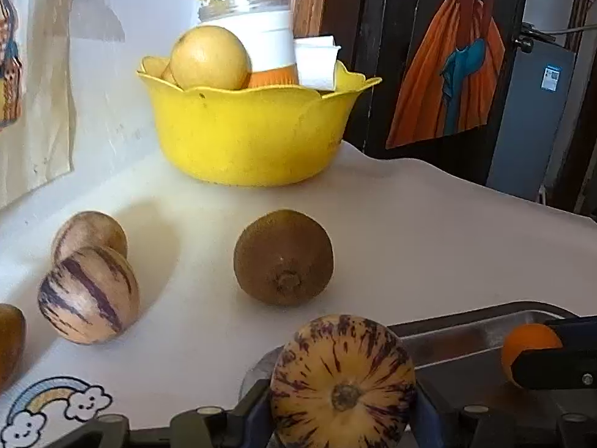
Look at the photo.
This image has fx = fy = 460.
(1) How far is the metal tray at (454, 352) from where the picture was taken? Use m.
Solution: 0.233 meters
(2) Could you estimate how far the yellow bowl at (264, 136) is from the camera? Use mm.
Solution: 323 millimeters
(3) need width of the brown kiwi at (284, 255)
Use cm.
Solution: 5.3 centimeters
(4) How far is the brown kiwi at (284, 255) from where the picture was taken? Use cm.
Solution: 23.1 centimeters
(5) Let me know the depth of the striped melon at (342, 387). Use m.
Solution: 0.128 meters
